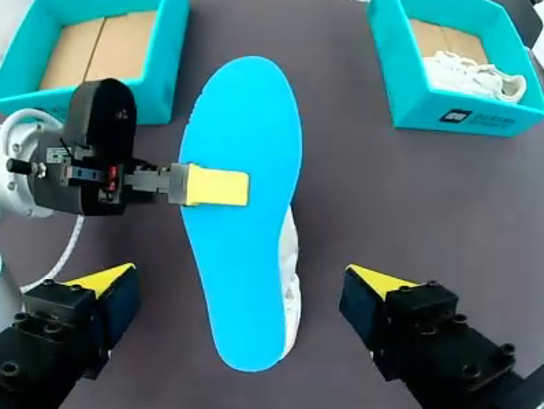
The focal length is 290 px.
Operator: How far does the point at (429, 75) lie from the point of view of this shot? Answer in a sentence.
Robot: From the look of it, the point at (429, 75) is 42.7cm from the camera.
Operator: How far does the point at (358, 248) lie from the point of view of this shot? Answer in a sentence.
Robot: From the look of it, the point at (358, 248) is 46.0cm from the camera.
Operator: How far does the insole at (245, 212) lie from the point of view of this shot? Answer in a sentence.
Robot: From the look of it, the insole at (245, 212) is 19.5cm from the camera.
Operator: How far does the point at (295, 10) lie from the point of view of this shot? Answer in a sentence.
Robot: From the look of it, the point at (295, 10) is 52.1cm from the camera.
